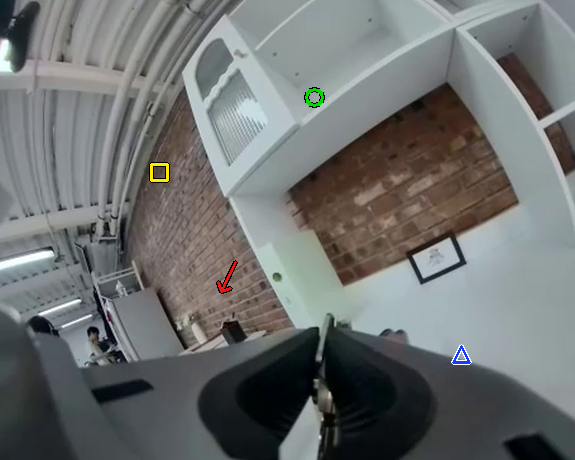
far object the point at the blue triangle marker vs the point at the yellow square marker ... The point at the yellow square marker
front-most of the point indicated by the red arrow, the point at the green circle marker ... The point at the green circle marker
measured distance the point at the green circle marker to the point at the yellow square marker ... 1608 millimeters
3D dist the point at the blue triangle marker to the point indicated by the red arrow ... 1310 millimeters
